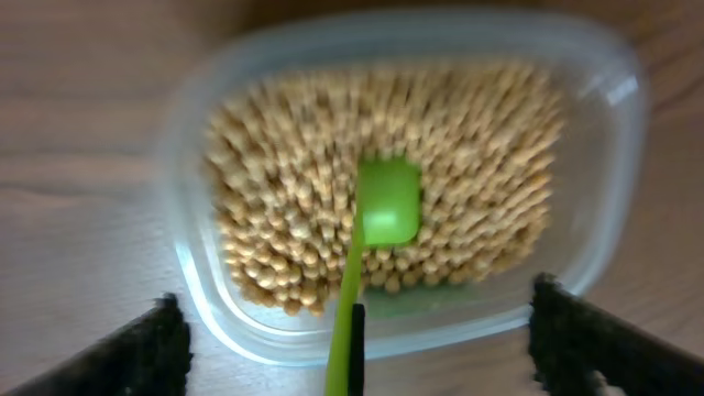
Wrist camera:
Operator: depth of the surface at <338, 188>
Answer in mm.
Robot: 133 mm
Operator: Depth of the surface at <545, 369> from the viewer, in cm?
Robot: 7.0 cm
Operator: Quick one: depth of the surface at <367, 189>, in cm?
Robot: 13.7 cm
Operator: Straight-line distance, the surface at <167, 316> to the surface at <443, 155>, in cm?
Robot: 10.9 cm
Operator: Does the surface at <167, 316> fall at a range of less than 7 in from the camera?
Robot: Yep
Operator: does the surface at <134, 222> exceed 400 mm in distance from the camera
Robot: Nope
